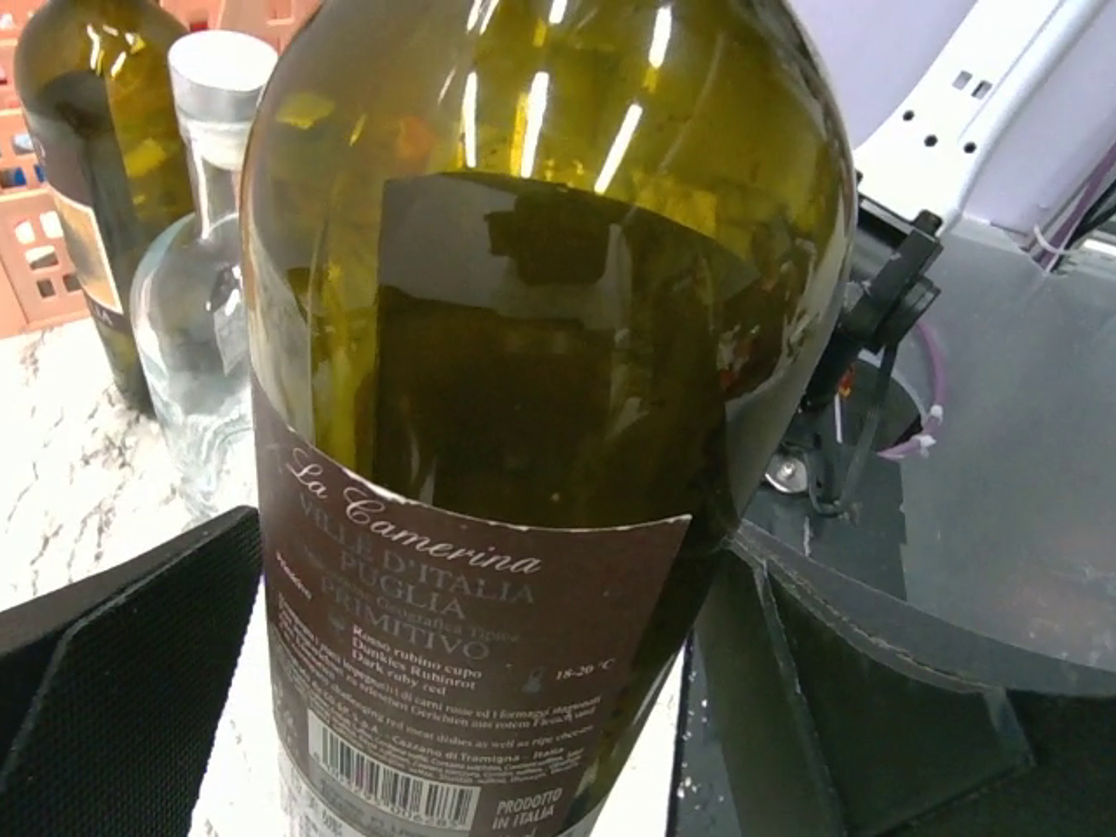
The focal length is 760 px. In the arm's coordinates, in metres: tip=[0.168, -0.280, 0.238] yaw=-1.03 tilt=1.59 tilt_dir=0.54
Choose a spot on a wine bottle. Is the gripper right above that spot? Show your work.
Wine bottle: at (548, 217)
Going straight down, the gripper lands at: (410, 821)
Gap right in the image ≈ -0.001 m
Gap up in the image ≈ -0.021 m, after correcting for the viewing angle (in raw pixels, the point is above the landing spot)
Image right, in the arm's axes = (cos(yaw), sin(yaw)) = (cos(-1.03), sin(-1.03)) = (0.515, -0.857)
Image up, in the arm's axes = (-sin(yaw), cos(yaw)) = (0.857, 0.515)
Move = gap right × image right + gap up × image up = -0.001 × (0.515, -0.857) + (-0.021) × (0.857, 0.515) = (-0.019, -0.010) m
New position = tip + move = (0.168, -0.280) + (-0.019, -0.010) = (0.149, -0.290) m
Length of the move = √((-0.019)² + (-0.010)²) = 0.021 m
Lined up (within 0.02 m)? 0.021 ≥ 0.02, so no
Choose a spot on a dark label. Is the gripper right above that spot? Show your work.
Dark label: at (455, 623)
Going straight down, the gripper lands at: (410, 821)
Gap right in the image ≈ -0.004 m
Gap up in the image ≈ -0.040 m, after correcting for the viewing angle (in raw pixels, the point is above the landing spot)
Image right, in the arm's axes = (cos(yaw), sin(yaw)) = (cos(-1.03), sin(-1.03)) = (0.515, -0.857)
Image up, in the arm's axes = (-sin(yaw), cos(yaw)) = (0.857, 0.515)
Move = gap right × image right + gap up × image up = -0.004 × (0.515, -0.857) + (-0.040) × (0.857, 0.515) = (-0.036, -0.017) m
New position = tip + move = (0.168, -0.280) + (-0.036, -0.017) = (0.132, -0.297) m
Length of the move = √((-0.036)² + (-0.017)²) = 0.040 m
Lined up (within 0.02 m)? 0.040 ≥ 0.02, so no
